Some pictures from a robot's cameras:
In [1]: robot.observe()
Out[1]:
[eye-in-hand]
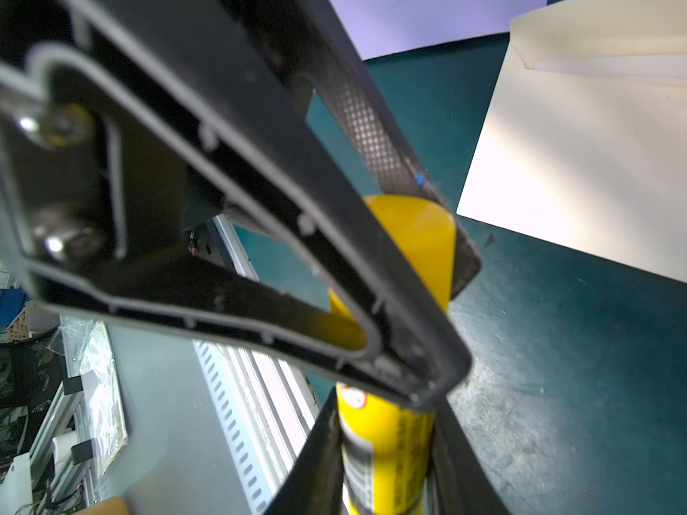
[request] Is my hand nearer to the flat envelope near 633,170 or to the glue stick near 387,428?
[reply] The glue stick
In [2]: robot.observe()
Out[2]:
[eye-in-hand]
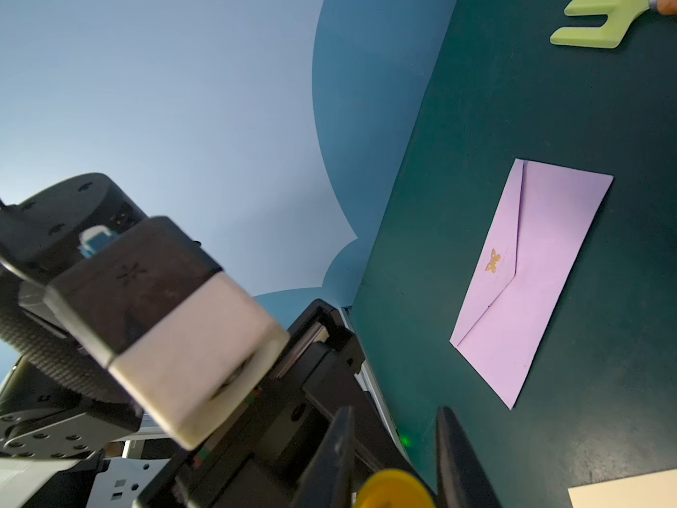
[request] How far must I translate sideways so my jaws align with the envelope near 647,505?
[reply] Right by 16.8 centimeters
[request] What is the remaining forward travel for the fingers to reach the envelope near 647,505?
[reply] 5.9 centimeters
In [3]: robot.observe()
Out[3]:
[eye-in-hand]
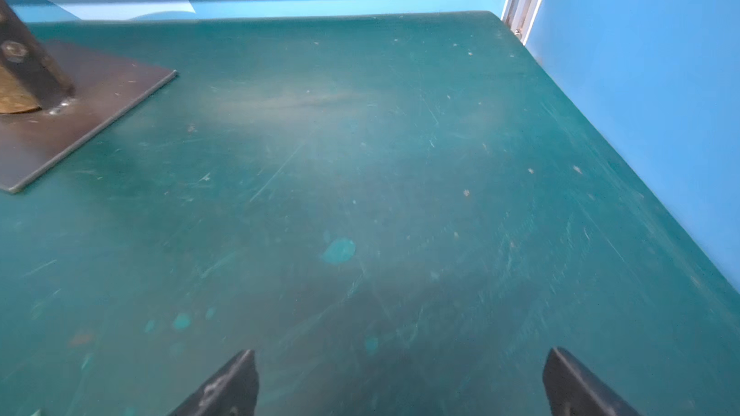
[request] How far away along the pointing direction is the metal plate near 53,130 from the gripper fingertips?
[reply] 16.8 centimeters
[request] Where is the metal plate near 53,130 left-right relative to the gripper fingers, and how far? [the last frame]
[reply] Left by 27.2 centimeters
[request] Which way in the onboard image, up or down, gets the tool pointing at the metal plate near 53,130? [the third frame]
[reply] Up
